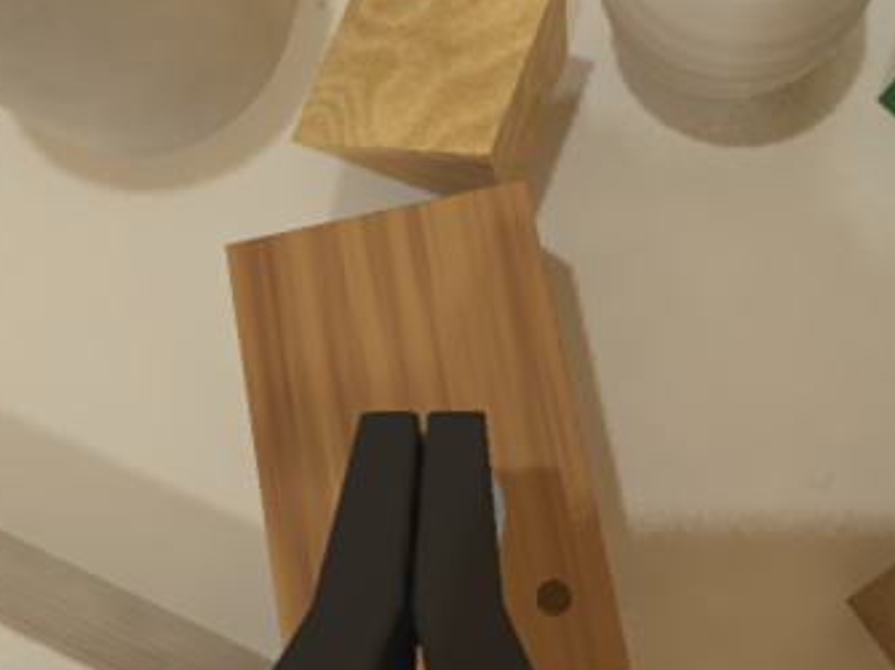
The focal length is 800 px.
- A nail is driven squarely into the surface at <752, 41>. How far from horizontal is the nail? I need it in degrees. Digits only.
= 25
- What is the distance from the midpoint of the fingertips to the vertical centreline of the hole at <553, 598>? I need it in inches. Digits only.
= 1.1
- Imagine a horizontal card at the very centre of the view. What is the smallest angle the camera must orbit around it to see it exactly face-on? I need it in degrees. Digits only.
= 12
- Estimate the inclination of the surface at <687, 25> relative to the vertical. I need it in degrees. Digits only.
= 26
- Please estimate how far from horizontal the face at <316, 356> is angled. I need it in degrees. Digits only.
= 0
